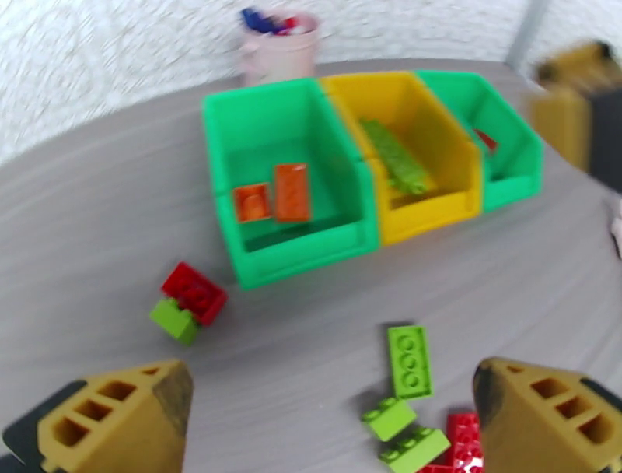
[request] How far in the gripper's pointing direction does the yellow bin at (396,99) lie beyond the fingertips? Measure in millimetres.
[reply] About 338 mm, forward only.
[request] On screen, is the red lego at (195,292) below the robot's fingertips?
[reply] No.
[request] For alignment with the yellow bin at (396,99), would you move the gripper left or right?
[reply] Confirmed: right.
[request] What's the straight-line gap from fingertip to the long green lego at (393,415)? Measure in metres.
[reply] Around 0.153 m to the long green lego at (393,415).
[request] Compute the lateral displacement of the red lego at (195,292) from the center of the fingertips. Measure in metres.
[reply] Probably 0.108 m left.
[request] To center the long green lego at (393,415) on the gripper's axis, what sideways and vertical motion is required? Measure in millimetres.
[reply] The sideways and vertical offset from the gripper's axis to the long green lego at (393,415) is 48 mm right and 132 mm down.
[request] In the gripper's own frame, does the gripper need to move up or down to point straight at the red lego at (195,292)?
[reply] For pointing at the red lego at (195,292), the required vertical shift in the tool frame is down.
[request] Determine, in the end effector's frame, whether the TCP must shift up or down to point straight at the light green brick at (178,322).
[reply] In the tool frame, pointing straight at the light green brick at (178,322) requires the gripper to move down.
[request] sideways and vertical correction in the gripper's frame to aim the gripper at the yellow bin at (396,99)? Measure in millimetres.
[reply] In the tool frame, pointing the fingers straight at the yellow bin at (396,99) calls for a shift of 85 mm right and 52 mm up.
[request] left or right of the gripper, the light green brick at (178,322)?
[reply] Hmm, left.
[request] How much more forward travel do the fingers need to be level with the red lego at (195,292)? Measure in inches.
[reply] Estimated 5.3 in.
